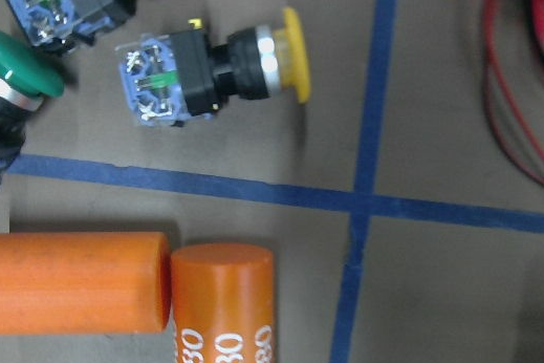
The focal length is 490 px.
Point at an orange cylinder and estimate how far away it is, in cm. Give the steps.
Position in the image: (25, 282)
Opposite edges: (63, 233), (64, 332)
Apparent size = √((64 − 63)² + (332 − 233)²) = 99 px
Physical size ≈ 4.4 cm
Distance from the camera = focal length × physical size ÷ apparent size = 490 × 4.4 ÷ 99 = 21.8 cm
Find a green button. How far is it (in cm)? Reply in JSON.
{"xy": [14, 61], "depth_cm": 19.7}
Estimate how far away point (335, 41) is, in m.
0.229
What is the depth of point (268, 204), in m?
0.243
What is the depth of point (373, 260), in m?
0.249
